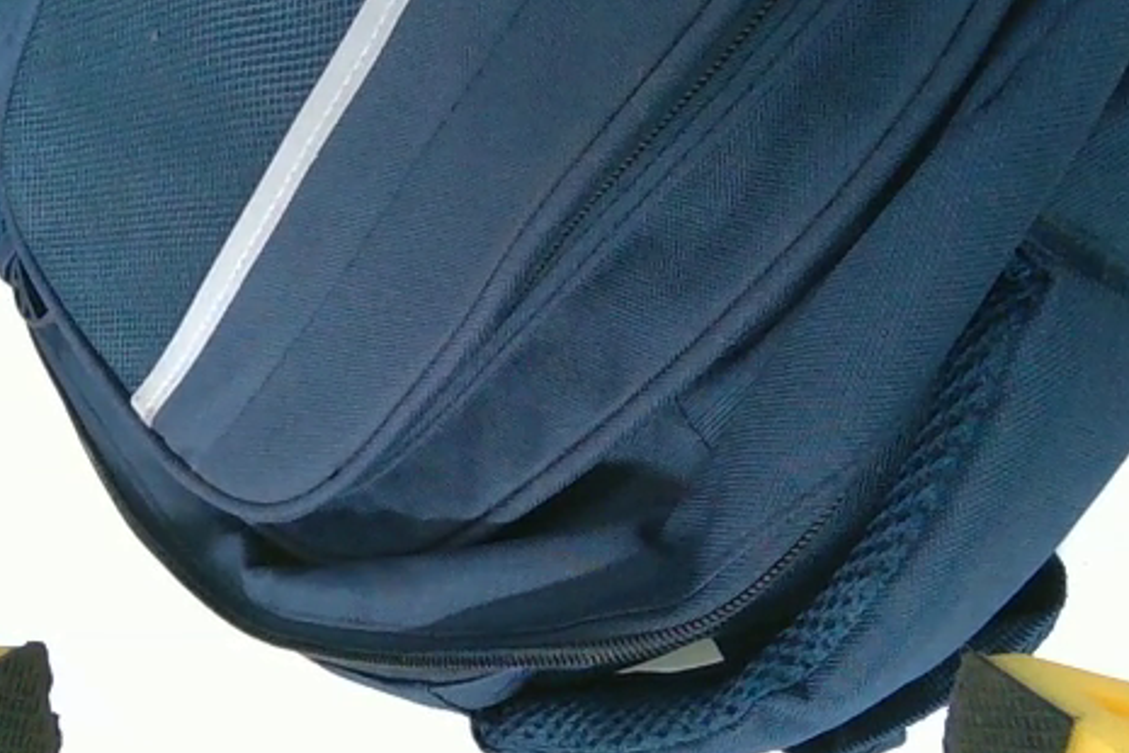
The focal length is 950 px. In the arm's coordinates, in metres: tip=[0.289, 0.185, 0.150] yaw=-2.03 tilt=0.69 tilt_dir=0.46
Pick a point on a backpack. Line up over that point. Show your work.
Backpack: pixel (639, 188)
Going straight down, the gripper lands at: (764, 530)
Error right in the image ≈ -0.023 m
Error up in the image ≈ 0.059 m
Image right, in the arm's axes = (cos(yaw), sin(yaw)) = (cos(-2.03), sin(-2.03)) = (-0.443, -0.896)
Image up, in the arm's axes = (-sin(yaw), cos(yaw)) = (0.896, -0.443)
Move = error right × image right + error up × image up = -0.023 × (-0.443, -0.896) + 0.059 × (0.896, -0.443) = (0.063, -0.006) m
Target = tip + move = (0.289, 0.185) + (0.063, -0.006) = (0.352, 0.179) m
Length of the move = √(0.063² + (-0.006)²) = 0.063 m
Already lined up (within 0.02 m)? 0.063 ≥ 0.02, so no
